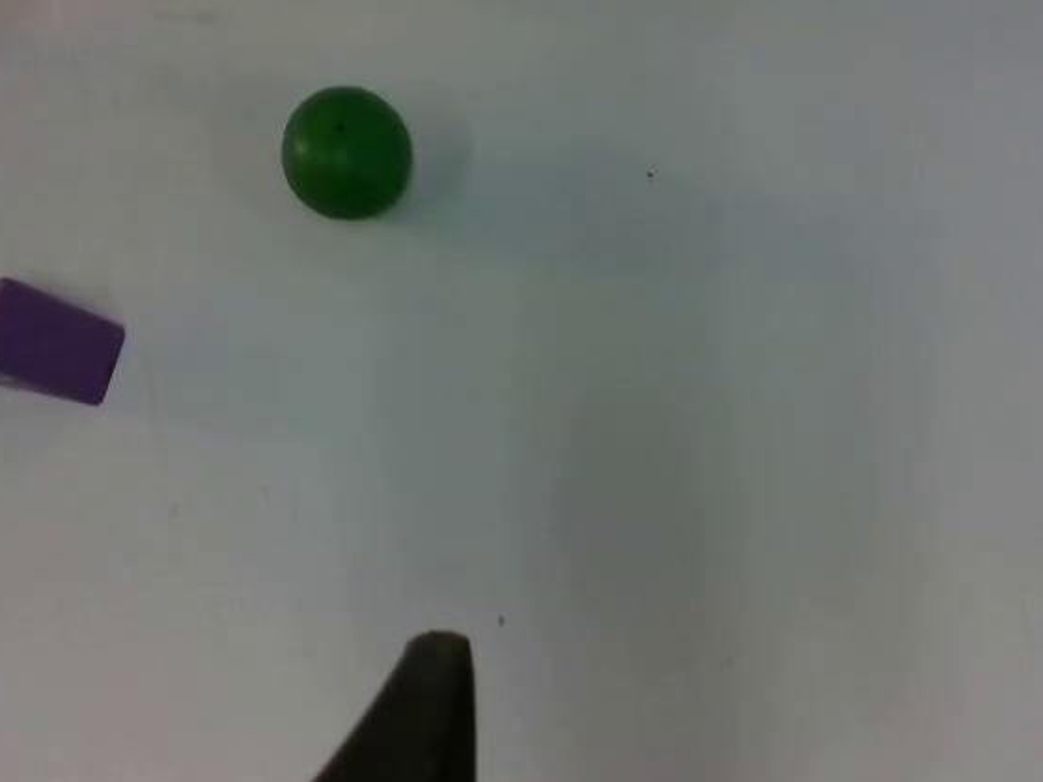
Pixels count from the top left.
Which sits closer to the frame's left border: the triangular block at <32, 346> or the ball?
the triangular block
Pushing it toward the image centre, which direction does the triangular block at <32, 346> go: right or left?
right
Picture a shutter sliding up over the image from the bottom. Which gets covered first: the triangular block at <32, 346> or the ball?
the triangular block
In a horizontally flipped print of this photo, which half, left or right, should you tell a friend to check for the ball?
right
